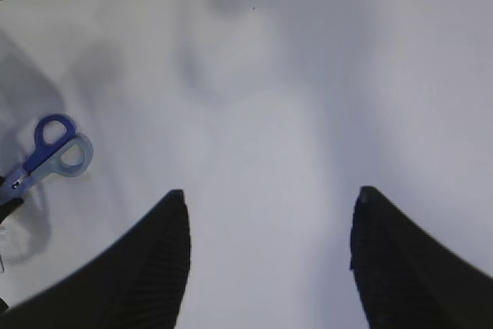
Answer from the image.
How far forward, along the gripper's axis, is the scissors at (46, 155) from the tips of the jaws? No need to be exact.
About 19 cm along the axis.
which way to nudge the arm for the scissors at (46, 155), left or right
I'd say left.
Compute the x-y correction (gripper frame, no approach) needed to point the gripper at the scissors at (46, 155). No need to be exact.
You'd move 17 cm left and 9 cm down.
